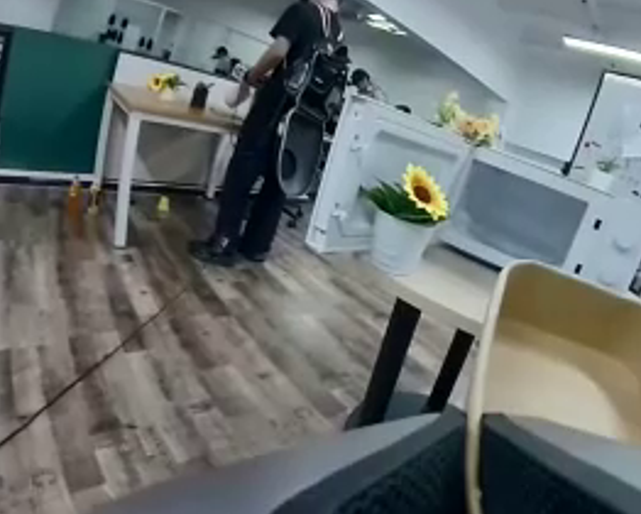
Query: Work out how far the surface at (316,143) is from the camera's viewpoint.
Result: 2.02 m.
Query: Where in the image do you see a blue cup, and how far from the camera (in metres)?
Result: No blue cup in view.
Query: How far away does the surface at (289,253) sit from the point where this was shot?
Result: 2.54 m.
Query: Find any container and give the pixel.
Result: (593,385)
